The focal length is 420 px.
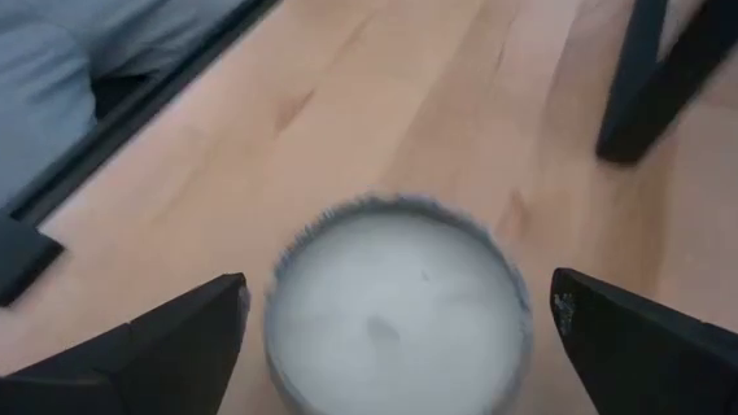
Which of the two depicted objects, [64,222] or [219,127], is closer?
[64,222]

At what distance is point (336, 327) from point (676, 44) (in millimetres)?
121

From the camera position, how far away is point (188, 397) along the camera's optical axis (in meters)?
0.076

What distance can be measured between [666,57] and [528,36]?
0.091m

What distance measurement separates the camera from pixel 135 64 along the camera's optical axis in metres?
0.649

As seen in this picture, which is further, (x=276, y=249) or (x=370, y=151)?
(x=370, y=151)

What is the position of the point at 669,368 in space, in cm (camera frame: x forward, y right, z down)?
(7.1, 5.1, 2.7)

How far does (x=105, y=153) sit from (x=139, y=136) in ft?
0.047

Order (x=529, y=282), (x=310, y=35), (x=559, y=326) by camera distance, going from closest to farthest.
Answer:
(x=559, y=326), (x=529, y=282), (x=310, y=35)

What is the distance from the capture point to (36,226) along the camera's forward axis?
14.7 cm

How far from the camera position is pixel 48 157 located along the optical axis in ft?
1.609

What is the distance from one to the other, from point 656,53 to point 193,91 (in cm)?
21.2

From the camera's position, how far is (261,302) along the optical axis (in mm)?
128

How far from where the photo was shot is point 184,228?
145 millimetres

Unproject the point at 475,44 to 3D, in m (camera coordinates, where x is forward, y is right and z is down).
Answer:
(0.202, 0.051, -0.078)

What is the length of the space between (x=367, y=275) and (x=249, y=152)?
8.9cm

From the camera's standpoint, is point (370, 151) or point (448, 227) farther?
point (370, 151)

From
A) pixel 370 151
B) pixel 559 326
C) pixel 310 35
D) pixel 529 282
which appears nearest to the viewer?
pixel 559 326

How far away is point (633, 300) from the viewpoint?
8.5 cm

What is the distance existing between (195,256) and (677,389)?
130 millimetres

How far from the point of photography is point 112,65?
2.060 feet

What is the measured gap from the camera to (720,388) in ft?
0.204

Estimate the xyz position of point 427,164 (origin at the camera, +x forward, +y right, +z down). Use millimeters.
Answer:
(159, 22, -16)
